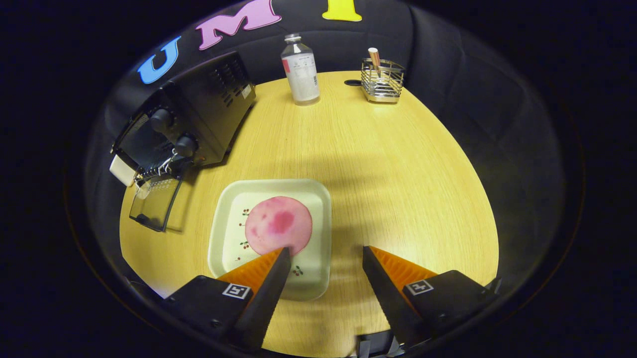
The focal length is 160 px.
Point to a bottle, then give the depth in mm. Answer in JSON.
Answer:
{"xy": [301, 69], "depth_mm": 231}

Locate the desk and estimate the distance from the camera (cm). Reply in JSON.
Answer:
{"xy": [398, 164], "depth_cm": 20.2}

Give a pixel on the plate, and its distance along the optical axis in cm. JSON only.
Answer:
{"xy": [318, 199], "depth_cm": 19.5}

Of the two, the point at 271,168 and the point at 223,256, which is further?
the point at 271,168

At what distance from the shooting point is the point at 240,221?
193mm

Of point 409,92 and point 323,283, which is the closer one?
point 323,283

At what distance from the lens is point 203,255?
17.2 cm

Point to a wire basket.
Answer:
(382, 79)

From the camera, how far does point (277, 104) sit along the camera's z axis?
330 millimetres

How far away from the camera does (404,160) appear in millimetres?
203

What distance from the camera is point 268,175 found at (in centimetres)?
22.4

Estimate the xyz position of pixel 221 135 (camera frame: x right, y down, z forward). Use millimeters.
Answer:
(-170, -95, 222)

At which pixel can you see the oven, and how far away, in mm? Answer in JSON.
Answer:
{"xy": [199, 114], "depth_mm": 157}

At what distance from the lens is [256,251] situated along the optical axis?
169 mm

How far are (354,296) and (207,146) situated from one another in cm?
30.0

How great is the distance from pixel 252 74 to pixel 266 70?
6.0 cm

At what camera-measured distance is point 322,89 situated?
1.119ft

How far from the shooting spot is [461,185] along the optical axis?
170 millimetres

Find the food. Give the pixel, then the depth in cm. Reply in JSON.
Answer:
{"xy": [279, 224], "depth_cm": 18.3}

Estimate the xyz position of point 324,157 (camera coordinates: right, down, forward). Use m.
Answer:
(0.002, -0.045, 0.225)

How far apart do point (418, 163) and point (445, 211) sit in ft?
0.276

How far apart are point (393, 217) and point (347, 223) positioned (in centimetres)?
5.4

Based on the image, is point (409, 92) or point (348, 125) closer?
point (348, 125)
